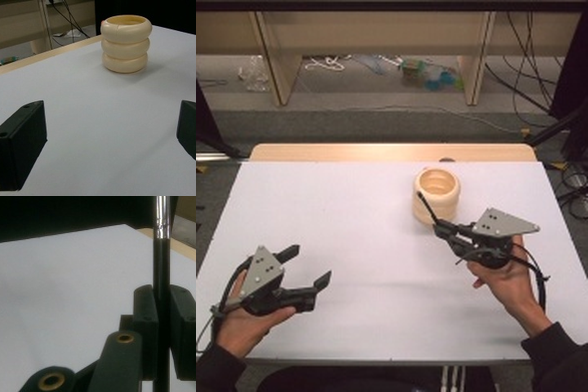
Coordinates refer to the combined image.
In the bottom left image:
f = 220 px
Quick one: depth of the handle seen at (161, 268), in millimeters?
About 101 millimeters

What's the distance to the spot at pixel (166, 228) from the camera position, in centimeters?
About 10.3 centimeters

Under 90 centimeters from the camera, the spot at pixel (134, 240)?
Yep

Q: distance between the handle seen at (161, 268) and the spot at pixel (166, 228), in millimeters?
About 20 millimeters

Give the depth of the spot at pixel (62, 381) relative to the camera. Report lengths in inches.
About 2.3 inches

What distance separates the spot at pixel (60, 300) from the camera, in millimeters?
About 344 millimeters

